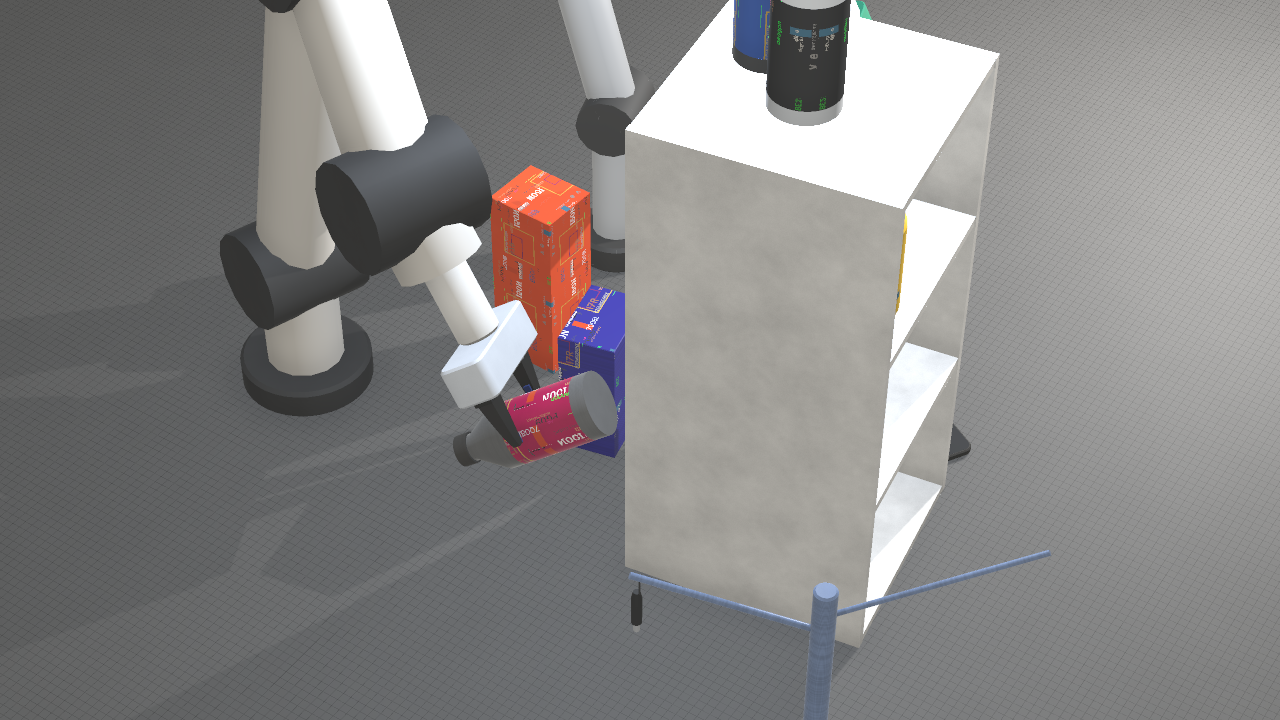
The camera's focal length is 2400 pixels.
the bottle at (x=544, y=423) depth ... 2.1 meters.
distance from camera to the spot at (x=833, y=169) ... 2.0 meters.
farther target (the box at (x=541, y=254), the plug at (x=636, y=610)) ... The box.
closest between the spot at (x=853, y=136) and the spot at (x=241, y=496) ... The spot at (x=853, y=136).
